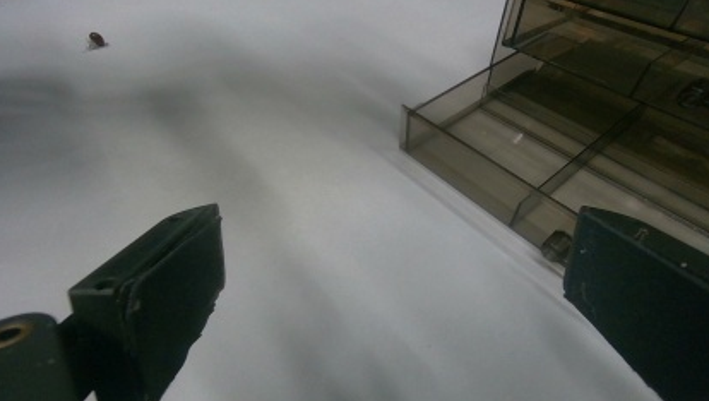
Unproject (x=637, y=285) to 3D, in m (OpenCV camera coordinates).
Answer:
(0.053, 0.016, 0.069)

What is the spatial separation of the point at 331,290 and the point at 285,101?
0.496ft

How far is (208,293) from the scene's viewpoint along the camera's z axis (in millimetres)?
78

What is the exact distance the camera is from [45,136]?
0.804 feet

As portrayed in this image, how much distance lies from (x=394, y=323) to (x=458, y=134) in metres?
0.127

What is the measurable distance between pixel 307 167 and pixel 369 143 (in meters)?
0.041

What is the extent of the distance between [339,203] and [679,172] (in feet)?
0.590

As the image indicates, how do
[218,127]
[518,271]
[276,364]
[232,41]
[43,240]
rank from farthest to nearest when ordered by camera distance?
[232,41] > [218,127] > [43,240] > [518,271] > [276,364]

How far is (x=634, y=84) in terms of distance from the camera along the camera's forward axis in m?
0.182

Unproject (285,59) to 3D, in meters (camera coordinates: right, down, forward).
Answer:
(-0.056, -0.115, 0.302)

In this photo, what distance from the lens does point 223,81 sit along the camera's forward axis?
0.923ft

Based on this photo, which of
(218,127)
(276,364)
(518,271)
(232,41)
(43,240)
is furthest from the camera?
(232,41)

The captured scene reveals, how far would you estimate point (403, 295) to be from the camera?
0.157m

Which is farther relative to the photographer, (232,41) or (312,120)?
(232,41)

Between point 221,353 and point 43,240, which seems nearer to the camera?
point 221,353

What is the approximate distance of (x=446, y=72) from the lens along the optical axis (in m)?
0.278

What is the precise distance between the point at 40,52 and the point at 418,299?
39.7 centimetres

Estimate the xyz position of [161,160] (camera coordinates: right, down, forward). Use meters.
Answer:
(-0.115, -0.024, 0.222)

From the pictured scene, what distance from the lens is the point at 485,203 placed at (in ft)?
0.604

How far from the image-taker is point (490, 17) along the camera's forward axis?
13.40 inches

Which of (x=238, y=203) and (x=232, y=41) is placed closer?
(x=238, y=203)

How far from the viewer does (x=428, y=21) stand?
1.115 ft

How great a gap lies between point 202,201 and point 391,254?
0.104 metres
